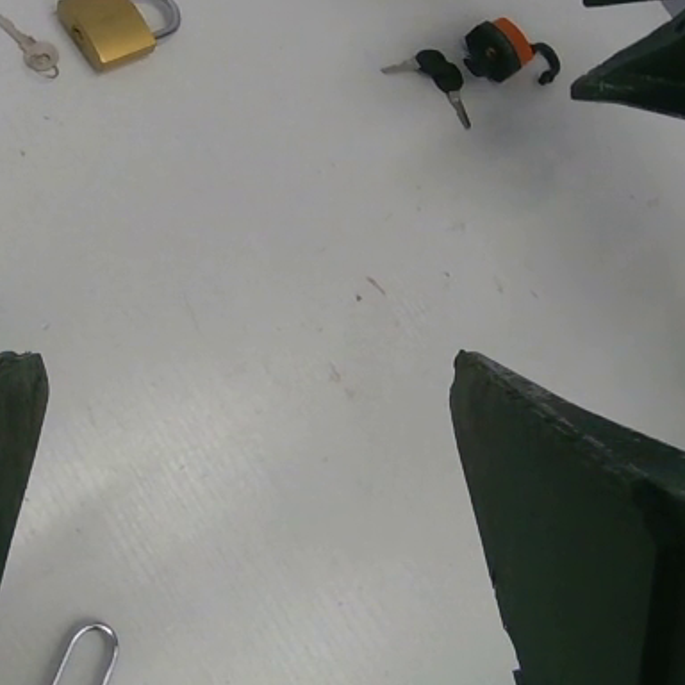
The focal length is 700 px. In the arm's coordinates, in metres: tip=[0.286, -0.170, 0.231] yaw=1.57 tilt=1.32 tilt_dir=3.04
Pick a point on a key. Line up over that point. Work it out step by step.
Key: at (41, 56)
Spot straight below the gripper: (83, 489)
Error right in the image ≈ -0.050 m
Error up in the image ≈ 0.237 m
Image right, in the arm's axes = (cos(yaw), sin(yaw)) = (cos(1.57), sin(1.57)) = (0.001, 1.000)
Image up, in the arm's axes = (-sin(yaw), cos(yaw)) = (-1.000, 0.001)
Move = error right * image right + error up * image up = -0.050 * (0.001, 1.000) + 0.237 * (-1.000, 0.001) = (-0.237, -0.050) m
Goal = tip + move = (0.286, -0.170) + (-0.237, -0.050) = (0.049, -0.220) m
Length of the move = sqrt((-0.237)^2 + (-0.050)^2) = 0.242 m
Lined up before the move (within 0.02 m)? 0.242 >= 0.02, so no
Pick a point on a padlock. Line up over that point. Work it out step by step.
Padlock: at (102, 16)
Spot straight below the gripper: (83, 489)
Error right in the image ≈ -0.020 m (as if seen from straight overhead; perspective puts the point's pixel right of the landing spot)
Error up in the image ≈ 0.261 m
Image right, in the arm's axes = (cos(yaw), sin(yaw)) = (cos(1.57), sin(1.57)) = (0.001, 1.000)
Image up, in the arm's axes = (-sin(yaw), cos(yaw)) = (-1.000, 0.001)
Move = error right * image right + error up * image up = -0.020 * (0.001, 1.000) + 0.261 * (-1.000, 0.001) = (-0.261, -0.020) m
Goal = tip + move = (0.286, -0.170) + (-0.261, -0.020) = (0.025, -0.190) m
Length of the move = sqrt((-0.261)^2 + (-0.020)^2) = 0.262 m
Lined up before the move (within 0.02 m)? 0.262 >= 0.02, so no
